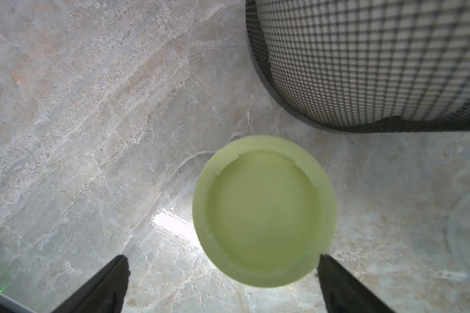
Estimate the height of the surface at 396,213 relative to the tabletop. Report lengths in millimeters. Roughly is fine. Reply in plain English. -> Relative to the tabletop, the height of the surface at 396,213 is 0 mm.
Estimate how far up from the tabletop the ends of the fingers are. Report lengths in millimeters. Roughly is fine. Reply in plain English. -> The tool tip's height over the tabletop is 93 mm.
